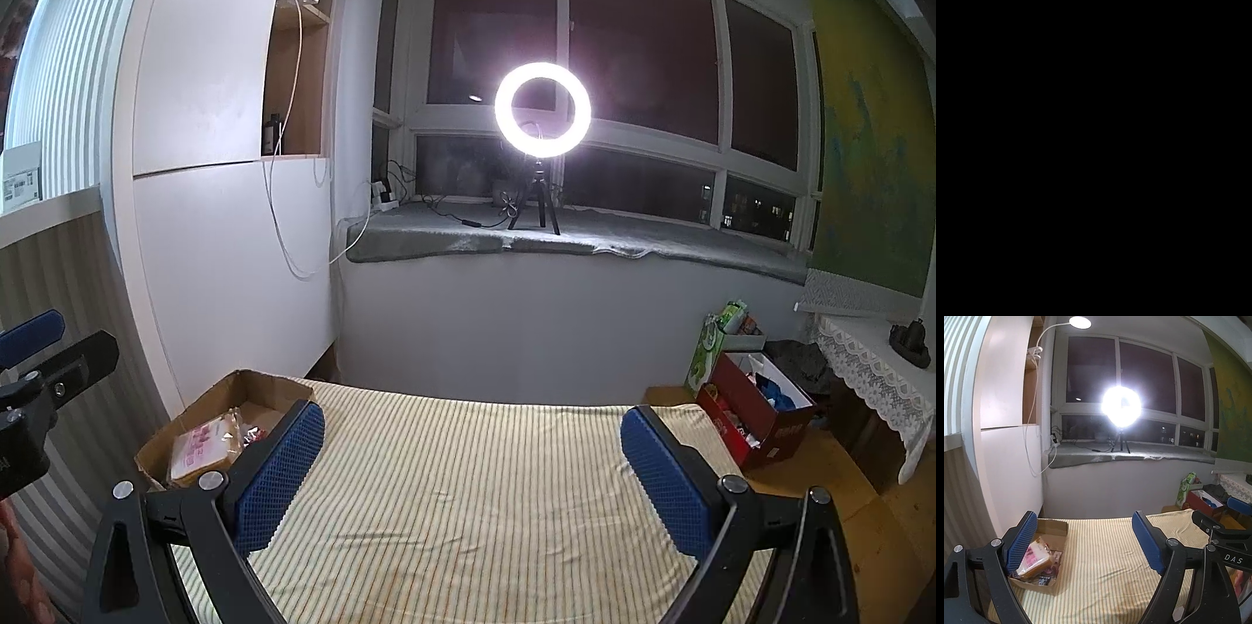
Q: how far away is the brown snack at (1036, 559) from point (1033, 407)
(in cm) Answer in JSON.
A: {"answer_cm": 83.8}
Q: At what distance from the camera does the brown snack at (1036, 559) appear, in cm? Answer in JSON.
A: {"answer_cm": 28.7}
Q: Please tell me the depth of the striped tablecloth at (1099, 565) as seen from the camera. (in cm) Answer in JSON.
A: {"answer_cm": 36.4}
